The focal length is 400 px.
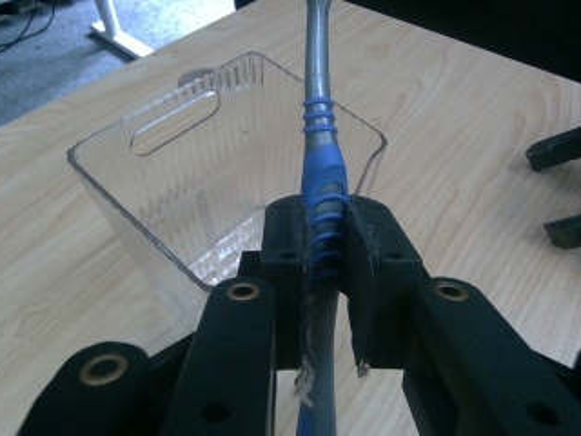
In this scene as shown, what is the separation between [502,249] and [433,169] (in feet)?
0.28

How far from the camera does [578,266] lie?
10.56 inches

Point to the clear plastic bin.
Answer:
[173,135]

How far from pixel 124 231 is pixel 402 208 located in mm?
201

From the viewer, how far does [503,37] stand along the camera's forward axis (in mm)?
1054

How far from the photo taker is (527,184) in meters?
0.32

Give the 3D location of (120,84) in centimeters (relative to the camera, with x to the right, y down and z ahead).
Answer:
(-16.9, -13.3, 38.9)

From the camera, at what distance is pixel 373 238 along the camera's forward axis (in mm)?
86

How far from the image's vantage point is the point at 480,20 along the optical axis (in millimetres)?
1068

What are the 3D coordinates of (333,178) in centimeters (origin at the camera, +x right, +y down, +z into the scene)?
(1.1, -1.0, 10.4)

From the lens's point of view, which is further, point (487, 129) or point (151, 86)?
point (151, 86)

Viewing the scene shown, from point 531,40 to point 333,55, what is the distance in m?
0.87

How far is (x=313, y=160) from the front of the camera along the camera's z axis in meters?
0.10

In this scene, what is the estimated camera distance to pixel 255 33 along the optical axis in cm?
46.1

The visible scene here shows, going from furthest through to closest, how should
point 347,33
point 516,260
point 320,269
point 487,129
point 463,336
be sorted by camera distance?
point 347,33 > point 487,129 > point 516,260 > point 320,269 > point 463,336

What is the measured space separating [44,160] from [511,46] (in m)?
1.16

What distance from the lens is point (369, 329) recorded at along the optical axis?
0.08 m

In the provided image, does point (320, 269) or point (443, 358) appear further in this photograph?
point (320, 269)
